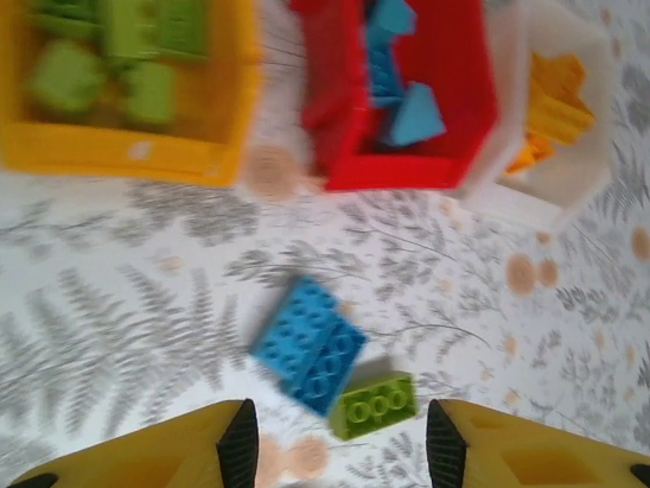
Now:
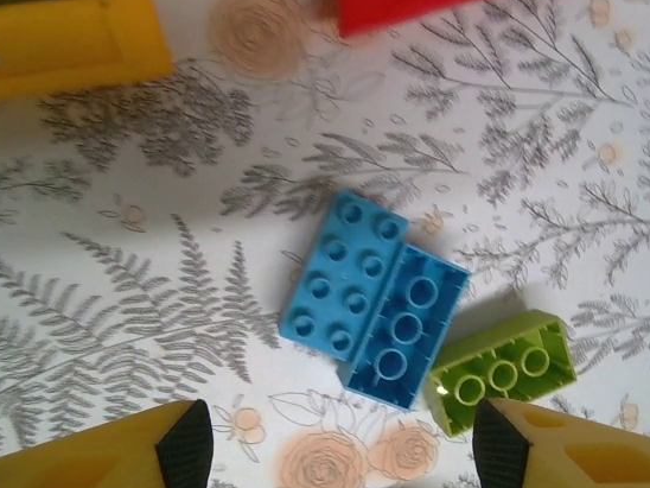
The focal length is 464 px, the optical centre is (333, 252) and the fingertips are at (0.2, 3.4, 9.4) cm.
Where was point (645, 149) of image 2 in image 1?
[463, 287]
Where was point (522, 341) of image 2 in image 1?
[392, 385]
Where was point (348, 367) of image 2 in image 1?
[291, 386]
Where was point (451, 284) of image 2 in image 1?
[357, 344]
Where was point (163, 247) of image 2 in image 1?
[185, 288]
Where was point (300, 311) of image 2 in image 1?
[270, 344]
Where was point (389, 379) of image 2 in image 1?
[314, 397]
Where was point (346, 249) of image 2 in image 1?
[303, 310]
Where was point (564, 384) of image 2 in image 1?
[409, 417]
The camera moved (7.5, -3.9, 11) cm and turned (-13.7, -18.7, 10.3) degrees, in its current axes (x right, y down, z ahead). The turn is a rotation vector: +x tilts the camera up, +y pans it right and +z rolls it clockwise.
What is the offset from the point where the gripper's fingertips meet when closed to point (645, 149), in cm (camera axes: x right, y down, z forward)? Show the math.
Same point in image 1: (463, 287)
Lens distortion: small, but the shift is too small to rely on once the turn is undone
Depth by eye ≈ 22.7 cm
Right of the camera ≈ 15.5 cm
Down from the camera ≈ -5.1 cm
Offset = (right, down, depth) − fingertips = (15.5, -5.1, 22.7) − (0.2, 3.4, 9.4) = (15.3, -8.5, 13.3) cm
Between the fingers? no
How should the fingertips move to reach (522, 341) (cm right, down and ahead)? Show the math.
Same point in image 1: (392, 385)
Lens distortion: small
With the camera's turn undone = (392, 385) rotated by (13.7, 18.7, -10.3) degrees = (568, 250)
Shift in y = 250 − 341 = -91 px
Pixels from centre = 250 − 252 = -2 px
Depth = (focal length × move down − pixels from centre × move ahead) ÷ shift = (464 × (-3.9) − (-2) × 11) ÷ (-91) = (-1809.6 − (-22)) ÷ (-91) = -1787.6 ÷ (-91) = 19.6 cm
Right of the camera = (x − centre x) × depth ÷ focal length = (522 − 333) × 19.6 ÷ 464 = 8.0 cm
Down from the camera = (y − centre y) × depth ÷ focal length = (341 − 252) × 19.6 ÷ 464 = 3.8 cm
Offset = (right, down, depth) − fingertips = (8.0, 3.8, 19.6) − (0.2, 3.4, 9.4) = (7.8, 0.4, 10.2) cm
Between the fingers? no
